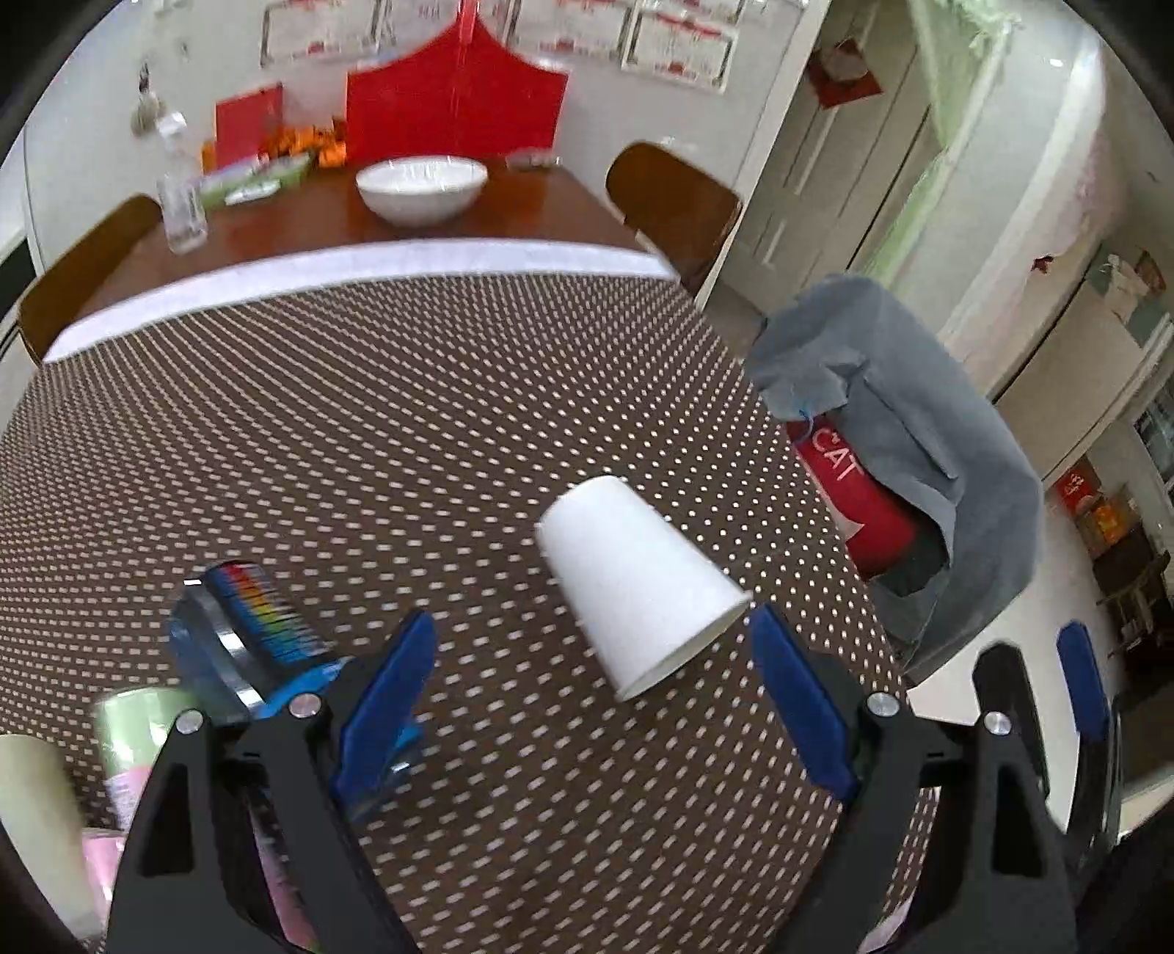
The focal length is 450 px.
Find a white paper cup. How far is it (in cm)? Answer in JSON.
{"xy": [646, 594], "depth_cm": 15.9}
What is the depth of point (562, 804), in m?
0.164
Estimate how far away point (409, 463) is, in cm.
24.9
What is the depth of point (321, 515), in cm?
21.7
